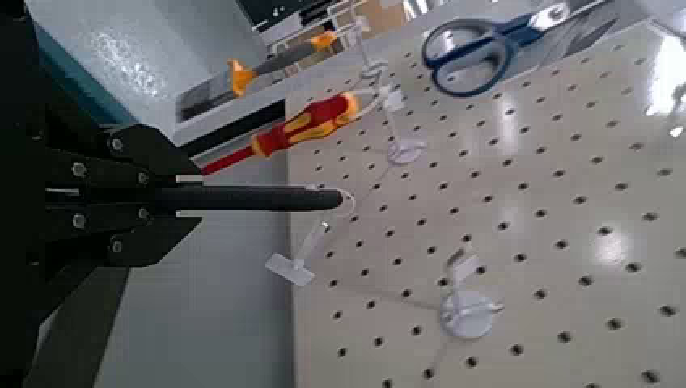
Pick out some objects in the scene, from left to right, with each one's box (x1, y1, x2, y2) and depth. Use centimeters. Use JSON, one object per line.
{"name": "orange gray screwdriver", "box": [176, 31, 343, 123], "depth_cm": 44.7}
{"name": "red yellow screwdriver", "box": [202, 92, 359, 175], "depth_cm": 29.8}
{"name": "white pegboard", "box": [290, 24, 686, 388], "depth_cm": 27.3}
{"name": "white plastic hook", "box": [383, 110, 427, 165], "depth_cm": 35.5}
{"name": "blue scissors", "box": [422, 0, 608, 97], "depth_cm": 27.2}
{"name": "white plastic hook", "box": [440, 249, 503, 340], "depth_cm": 23.9}

